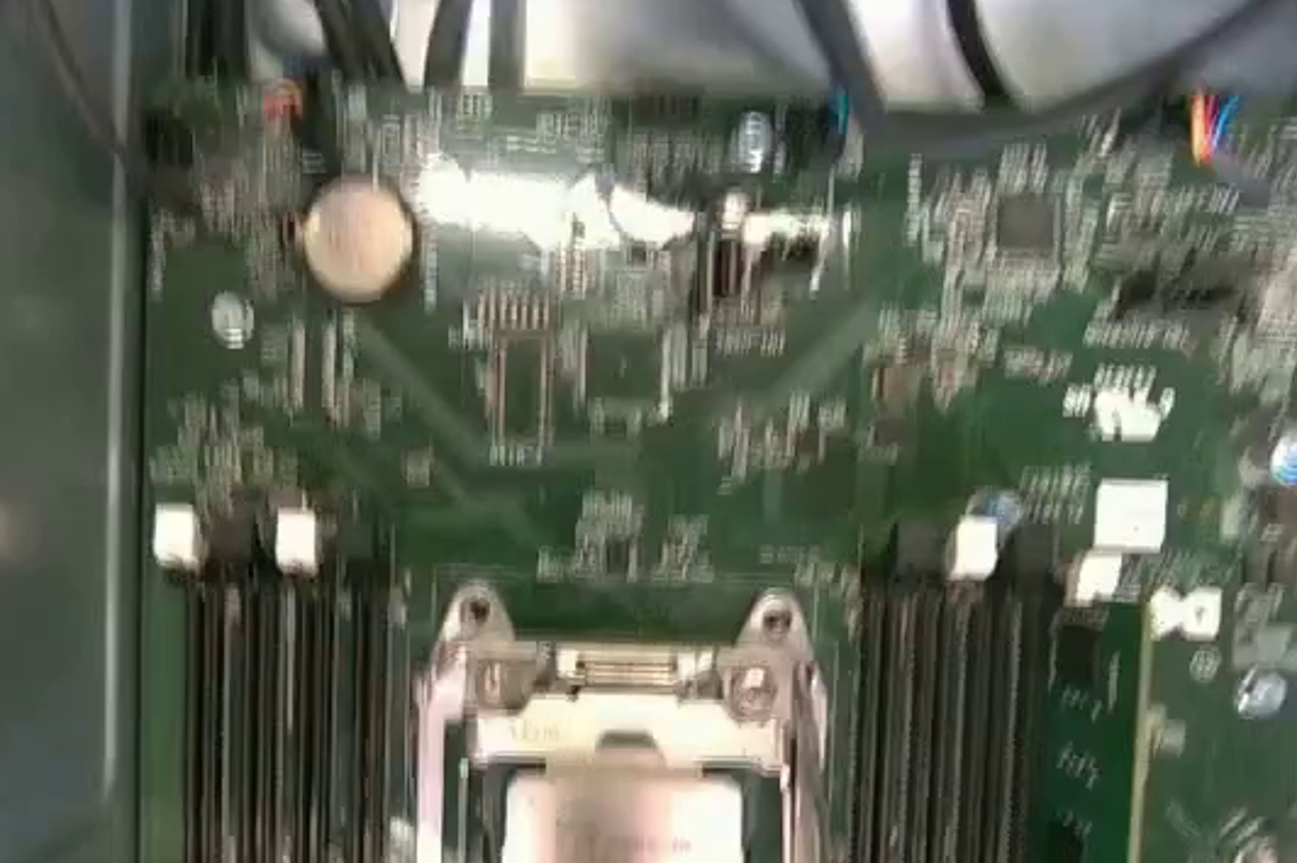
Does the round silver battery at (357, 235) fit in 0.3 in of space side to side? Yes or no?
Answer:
no
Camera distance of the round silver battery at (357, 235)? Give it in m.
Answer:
about 0.174 m
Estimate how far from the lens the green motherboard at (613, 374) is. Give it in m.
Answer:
about 0.181 m
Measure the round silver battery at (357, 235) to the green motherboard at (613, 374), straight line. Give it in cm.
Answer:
about 5.3 cm
